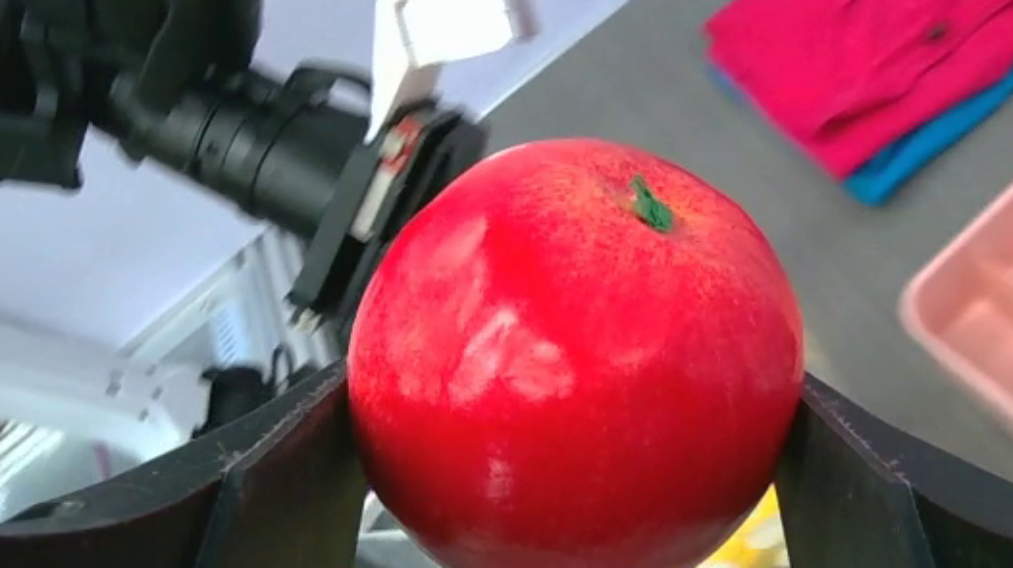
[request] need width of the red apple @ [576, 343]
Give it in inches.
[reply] I'd say 2.9 in.
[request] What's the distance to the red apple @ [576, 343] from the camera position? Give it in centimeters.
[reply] 9.9 cm.
